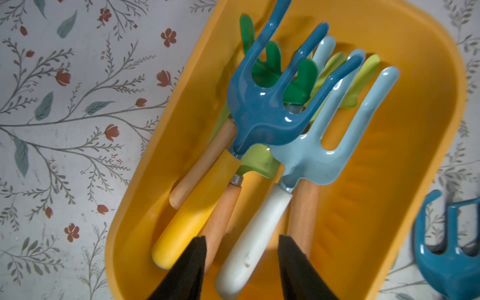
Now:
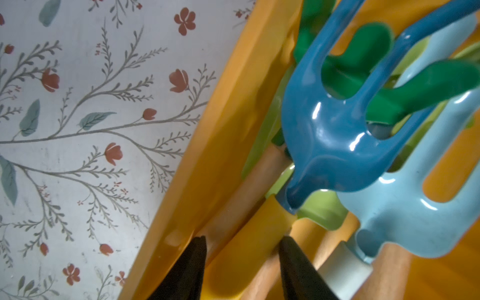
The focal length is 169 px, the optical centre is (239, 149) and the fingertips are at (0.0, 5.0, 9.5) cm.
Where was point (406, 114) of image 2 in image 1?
[309, 98]
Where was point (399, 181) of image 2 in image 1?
[308, 140]
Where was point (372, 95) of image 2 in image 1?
[286, 84]
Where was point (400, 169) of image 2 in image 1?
[307, 132]
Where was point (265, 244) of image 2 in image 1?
[223, 180]
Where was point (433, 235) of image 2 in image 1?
[327, 171]
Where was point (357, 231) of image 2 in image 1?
[283, 174]
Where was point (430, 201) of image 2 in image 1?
[325, 150]
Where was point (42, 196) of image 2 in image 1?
[50, 168]
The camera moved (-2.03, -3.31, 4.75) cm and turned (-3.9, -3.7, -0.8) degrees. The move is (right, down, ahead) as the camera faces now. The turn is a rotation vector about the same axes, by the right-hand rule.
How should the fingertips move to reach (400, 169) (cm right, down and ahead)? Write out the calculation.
Same point in image 1: (307, 132)
Lens distortion: small
Corrected for the turn = (307, 132) rotated by (3.9, 3.7, 0.8) degrees = (321, 121)
Shift in x = 321 - 400 = -79 px
Pixels from centre = 321 - 239 = 82 px
Depth = (focal length * move right - pixels from centre * move ahead) / shift = (169 * (-2.03) - 82 * 4.75) / (-79) = (-343.07 - 389.5) / (-79) = -732.57 / (-79) = 9.3 cm
Right of the camera = (x - centre x) * depth / focal length = (400 - 239) * 9.3 / 169 = 8.9 cm
Down from the camera = (y - centre y) * depth / focal length = (169 - 149) * 9.3 / 169 = 1.1 cm
Offset = (right, down, depth) - fingertips = (8.9, 1.1, 9.3) - (0.0, 5.0, 9.5) = (8.9, -3.9, -0.2) cm
Between the fingers? no
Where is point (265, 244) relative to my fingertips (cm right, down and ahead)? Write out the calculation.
Same point in image 1: (223, 180)
Lens distortion: small
Corrected for the turn = (223, 180) rotated by (3.9, 3.7, 0.8) degrees = (234, 168)
Shift in y = 168 - 244 = -76 px
Pixels from centre = 168 - 149 = 19 px
Depth = (focal length * move down - pixels from centre * move ahead) / shift = (169 * (-3.31) - 19 * 4.75) / (-76) = (-559.39 - 90.25) / (-76) = -649.64 / (-76) = 8.5 cm
Right of the camera ≈ 1.4 cm
Down from the camera ≈ 4.5 cm
Offset = (right, down, depth) - fingertips = (1.4, 4.5, 8.5) - (0.0, 5.0, 9.5) = (1.4, -0.5, -1.0) cm
Between the fingers? yes
